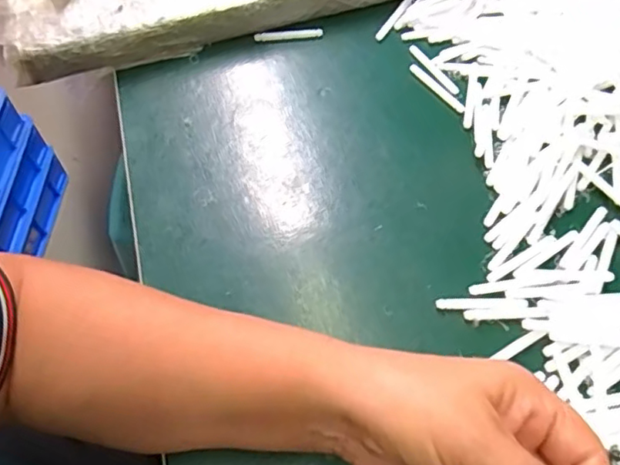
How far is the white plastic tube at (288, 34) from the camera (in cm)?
49.3
